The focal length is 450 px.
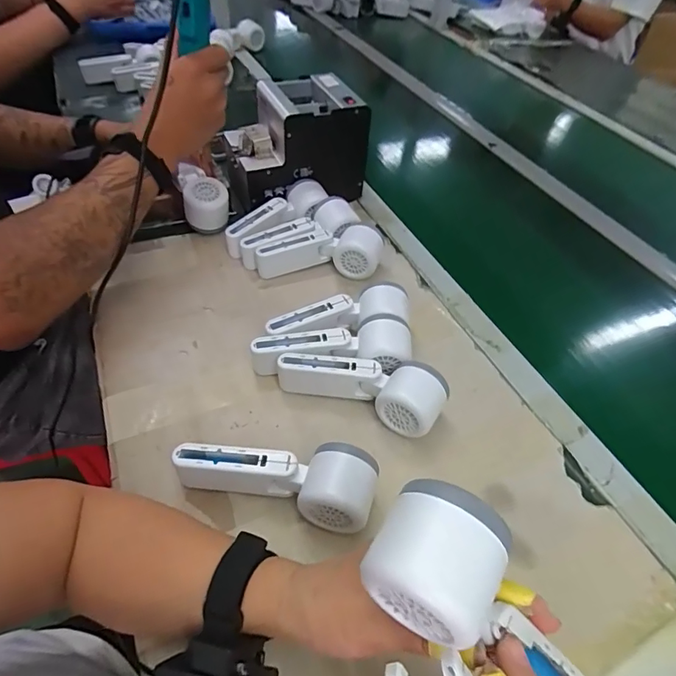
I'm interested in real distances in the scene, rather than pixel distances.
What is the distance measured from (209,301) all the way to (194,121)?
0.657ft

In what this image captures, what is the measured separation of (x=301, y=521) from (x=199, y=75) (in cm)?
46.2

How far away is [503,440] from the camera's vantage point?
455 mm

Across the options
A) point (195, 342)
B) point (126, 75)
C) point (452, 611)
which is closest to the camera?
point (452, 611)

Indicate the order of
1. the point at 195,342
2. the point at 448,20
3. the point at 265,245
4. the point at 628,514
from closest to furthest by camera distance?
the point at 628,514 → the point at 195,342 → the point at 265,245 → the point at 448,20

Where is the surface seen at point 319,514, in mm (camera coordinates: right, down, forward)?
(-15, 143, 362)

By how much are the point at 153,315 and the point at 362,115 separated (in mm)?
374

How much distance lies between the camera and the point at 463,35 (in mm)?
1306

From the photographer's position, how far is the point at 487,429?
462mm

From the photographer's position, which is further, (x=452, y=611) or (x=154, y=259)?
(x=154, y=259)

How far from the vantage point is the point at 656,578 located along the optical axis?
368mm

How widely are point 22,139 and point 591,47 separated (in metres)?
1.592

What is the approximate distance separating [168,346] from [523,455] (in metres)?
0.385

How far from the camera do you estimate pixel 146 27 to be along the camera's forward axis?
3.429 feet

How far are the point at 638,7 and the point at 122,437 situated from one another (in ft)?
5.795

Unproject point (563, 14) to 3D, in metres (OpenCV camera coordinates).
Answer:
(0.691, -0.991, 1.409)

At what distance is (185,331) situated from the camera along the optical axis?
1.671 feet

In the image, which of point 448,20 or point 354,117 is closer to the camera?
point 354,117

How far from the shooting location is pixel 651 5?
1338mm

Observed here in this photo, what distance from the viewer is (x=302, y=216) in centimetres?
61.3

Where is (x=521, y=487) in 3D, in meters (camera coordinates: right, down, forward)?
(0.171, 0.140, 0.422)

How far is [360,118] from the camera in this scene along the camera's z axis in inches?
23.83

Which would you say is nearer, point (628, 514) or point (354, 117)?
point (628, 514)
